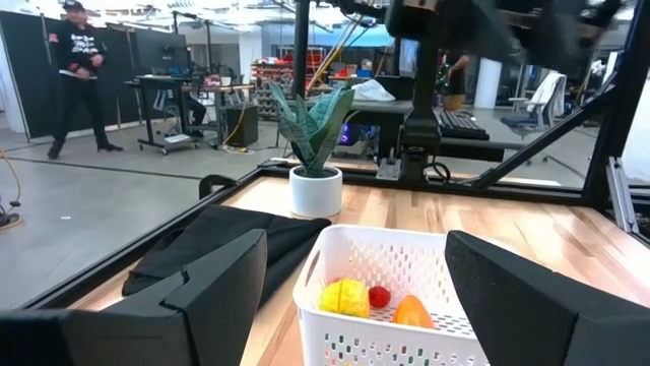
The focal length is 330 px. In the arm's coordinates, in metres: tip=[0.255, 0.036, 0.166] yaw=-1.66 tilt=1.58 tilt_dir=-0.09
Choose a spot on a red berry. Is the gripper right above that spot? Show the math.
Red berry: pixel (379, 296)
Where the gripper would land: below the image
Gap right in the image ≈ 0.056 m
Gap up in the image ≈ 0.234 m
Image right, in the arm's axes = (cos(yaw), sin(yaw)) = (cos(-1.66), sin(-1.66)) = (-0.089, -0.996)
Image up, in the arm's axes = (-sin(yaw), cos(yaw)) = (0.996, -0.089)
Move = gap right · image right + gap up · image up = 0.056 · (-0.089, -0.996) + 0.234 · (0.996, -0.089) = (0.228, -0.077) m
Goal = tip + move = (0.255, 0.036) + (0.228, -0.077) = (0.483, -0.041) m
Length of the move = √(0.228² + (-0.077)²) = 0.241 m
Lined up (within 0.02 m)? 0.241 ≥ 0.02, so no
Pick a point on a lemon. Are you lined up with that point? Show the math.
Lemon: pixel (345, 298)
Where the gripper would land: below the image
Gap right in the image ≈ 0.011 m
Gap up in the image ≈ 0.179 m
Image right, in the arm's axes = (cos(yaw), sin(yaw)) = (cos(-1.66), sin(-1.66)) = (-0.089, -0.996)
Image up, in the arm's axes = (-sin(yaw), cos(yaw)) = (0.996, -0.089)
Move = gap right · image right + gap up · image up = 0.011 · (-0.089, -0.996) + 0.179 · (0.996, -0.089) = (0.177, -0.027) m
Goal = tip + move = (0.255, 0.036) + (0.177, -0.027) = (0.432, 0.009) m
Length of the move = √(0.177² + (-0.027)²) = 0.179 m
Lined up (within 0.02 m)? 0.179 ≥ 0.02, so no
